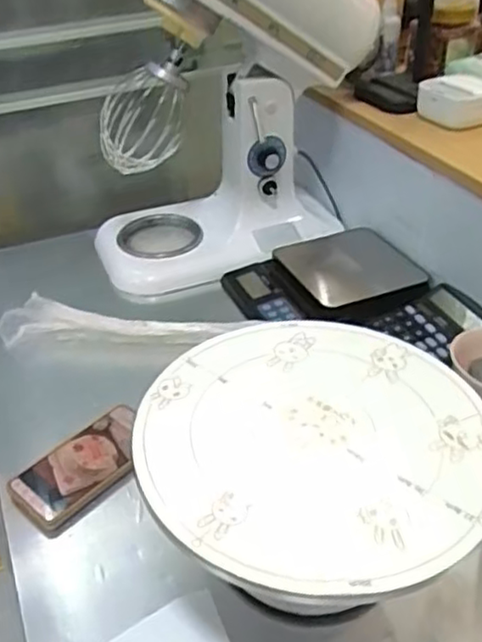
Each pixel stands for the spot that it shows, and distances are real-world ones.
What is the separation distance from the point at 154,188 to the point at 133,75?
41.6 cm

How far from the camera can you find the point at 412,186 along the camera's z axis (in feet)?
3.101

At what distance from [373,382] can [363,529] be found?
0.513 feet

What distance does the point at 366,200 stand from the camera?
1.045m

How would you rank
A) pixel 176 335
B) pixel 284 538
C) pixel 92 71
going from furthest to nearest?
pixel 92 71 → pixel 176 335 → pixel 284 538

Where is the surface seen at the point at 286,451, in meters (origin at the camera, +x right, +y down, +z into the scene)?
(0.036, 0.104, 0.542)

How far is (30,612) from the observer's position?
590 millimetres

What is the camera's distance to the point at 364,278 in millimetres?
940

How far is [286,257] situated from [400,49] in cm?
43.4

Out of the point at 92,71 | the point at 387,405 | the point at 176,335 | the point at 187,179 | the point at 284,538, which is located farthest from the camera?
the point at 187,179

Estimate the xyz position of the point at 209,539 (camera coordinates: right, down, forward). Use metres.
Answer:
(-0.023, 0.153, 0.476)

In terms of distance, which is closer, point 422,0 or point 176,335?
point 176,335

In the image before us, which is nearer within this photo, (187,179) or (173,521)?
(173,521)

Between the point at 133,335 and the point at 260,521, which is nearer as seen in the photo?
the point at 260,521

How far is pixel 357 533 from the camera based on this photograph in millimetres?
482

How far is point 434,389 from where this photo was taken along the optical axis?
1.967 feet

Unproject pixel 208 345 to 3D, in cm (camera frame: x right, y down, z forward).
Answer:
(-3.2, 2.4, 64.7)

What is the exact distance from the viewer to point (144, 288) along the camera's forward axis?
3.240 feet

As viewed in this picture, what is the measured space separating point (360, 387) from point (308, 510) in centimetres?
14.4

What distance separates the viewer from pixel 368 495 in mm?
506

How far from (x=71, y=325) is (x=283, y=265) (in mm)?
309

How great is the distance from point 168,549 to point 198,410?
14.5cm

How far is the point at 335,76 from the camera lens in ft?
3.150
